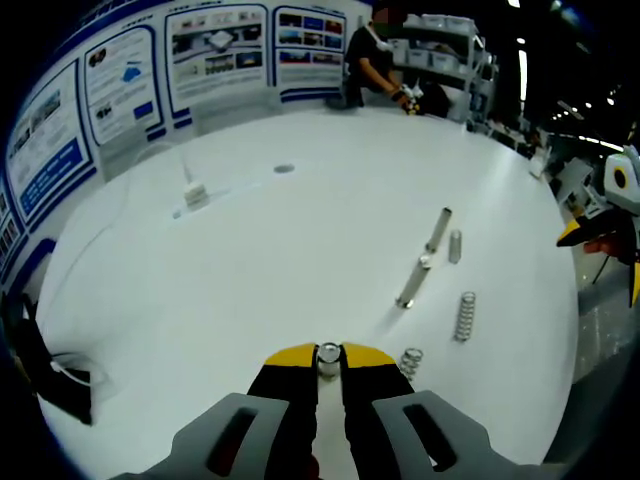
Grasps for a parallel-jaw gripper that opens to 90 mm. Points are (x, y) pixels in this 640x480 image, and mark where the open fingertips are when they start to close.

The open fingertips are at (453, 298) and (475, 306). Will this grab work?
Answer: Yes

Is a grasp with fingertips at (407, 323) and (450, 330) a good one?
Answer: No

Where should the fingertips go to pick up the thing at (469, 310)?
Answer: [[448, 311], [480, 321]]

